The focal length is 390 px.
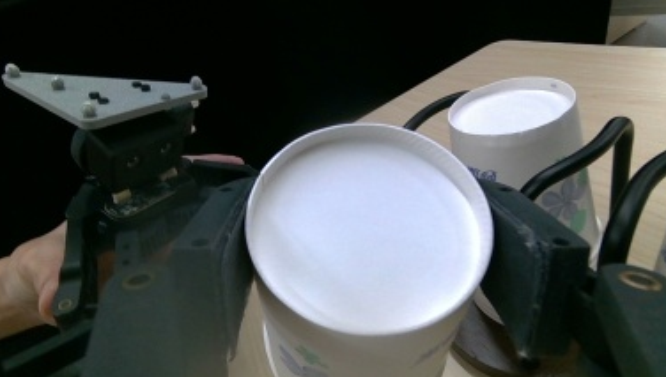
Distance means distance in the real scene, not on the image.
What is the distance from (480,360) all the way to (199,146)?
86.8cm

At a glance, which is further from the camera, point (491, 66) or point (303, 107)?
point (303, 107)

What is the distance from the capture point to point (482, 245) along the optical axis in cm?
7.9

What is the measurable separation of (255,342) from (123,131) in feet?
0.61

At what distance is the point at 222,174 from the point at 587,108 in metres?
0.36

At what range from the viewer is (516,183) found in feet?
0.54

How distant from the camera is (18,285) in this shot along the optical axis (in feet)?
0.72

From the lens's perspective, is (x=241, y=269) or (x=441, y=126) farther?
(x=441, y=126)

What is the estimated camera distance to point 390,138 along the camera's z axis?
9.3 cm

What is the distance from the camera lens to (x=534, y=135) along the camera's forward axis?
6.04 inches

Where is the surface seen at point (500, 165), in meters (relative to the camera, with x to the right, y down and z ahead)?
(0.070, -0.010, 0.162)

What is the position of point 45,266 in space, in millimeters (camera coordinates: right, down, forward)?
(-148, 40, 193)

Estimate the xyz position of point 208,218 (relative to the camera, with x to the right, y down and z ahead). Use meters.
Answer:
(-0.026, 0.006, 0.079)

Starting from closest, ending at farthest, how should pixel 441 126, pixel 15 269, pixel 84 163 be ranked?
pixel 84 163
pixel 15 269
pixel 441 126

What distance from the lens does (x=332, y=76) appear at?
1043mm

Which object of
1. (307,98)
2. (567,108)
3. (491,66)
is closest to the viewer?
(567,108)

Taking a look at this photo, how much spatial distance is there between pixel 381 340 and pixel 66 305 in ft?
0.46

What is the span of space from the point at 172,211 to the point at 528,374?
202mm

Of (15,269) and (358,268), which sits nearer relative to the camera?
(358,268)

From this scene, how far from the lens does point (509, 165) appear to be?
16.0 centimetres

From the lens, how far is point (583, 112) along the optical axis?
1.231 feet

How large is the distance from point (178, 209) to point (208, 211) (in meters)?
0.13

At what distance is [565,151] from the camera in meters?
0.16
